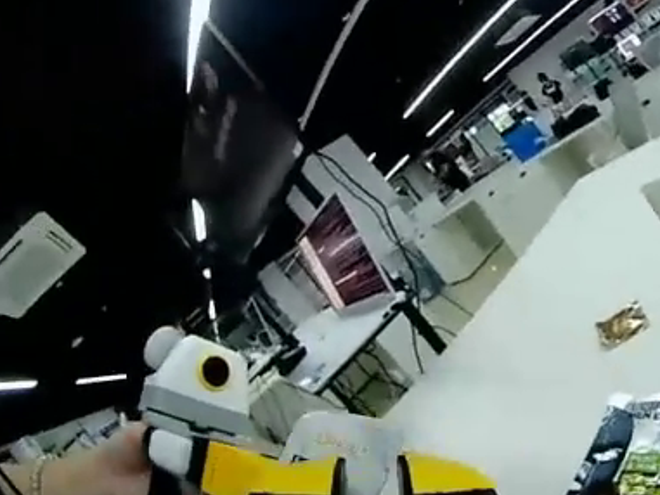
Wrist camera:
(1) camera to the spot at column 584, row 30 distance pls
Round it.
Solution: 370 cm.
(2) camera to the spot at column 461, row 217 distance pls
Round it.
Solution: 380 cm.
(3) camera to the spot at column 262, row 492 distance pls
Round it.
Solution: 8 cm.
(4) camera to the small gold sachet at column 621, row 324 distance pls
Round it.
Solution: 31 cm.
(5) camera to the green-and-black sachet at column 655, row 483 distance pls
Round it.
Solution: 13 cm.
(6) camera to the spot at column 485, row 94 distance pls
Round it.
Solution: 513 cm.
